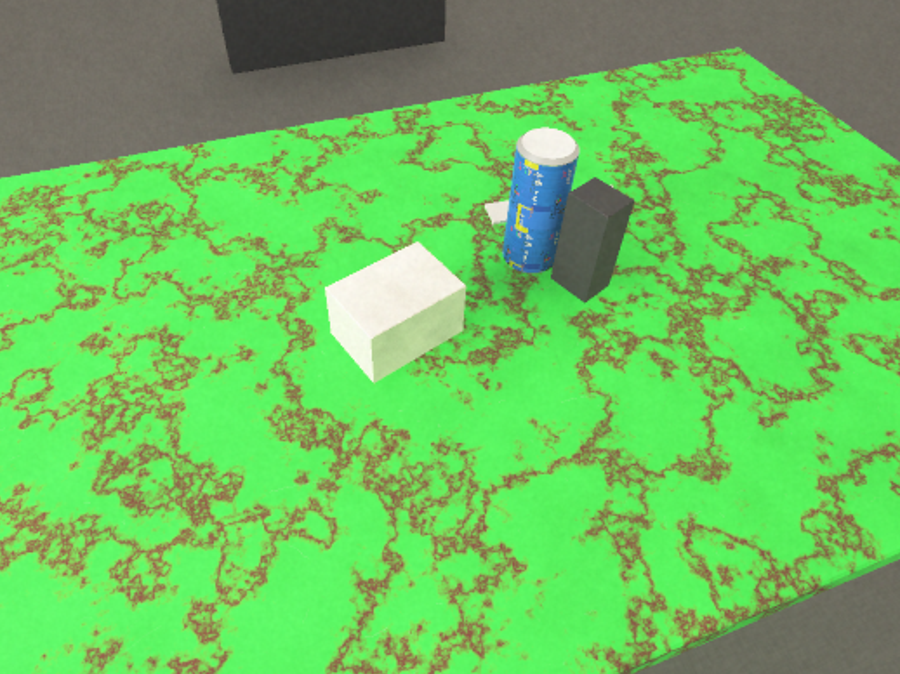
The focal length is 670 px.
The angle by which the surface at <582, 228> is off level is 90 degrees.
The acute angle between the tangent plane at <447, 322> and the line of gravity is 0 degrees.
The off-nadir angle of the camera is 39 degrees.
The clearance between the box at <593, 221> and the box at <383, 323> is 10.9 cm.
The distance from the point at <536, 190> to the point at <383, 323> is 17.5 cm.
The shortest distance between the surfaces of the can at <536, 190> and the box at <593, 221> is 0.7 cm.
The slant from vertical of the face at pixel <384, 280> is 90 degrees.
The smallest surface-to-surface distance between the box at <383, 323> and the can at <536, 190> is 8.6 cm.
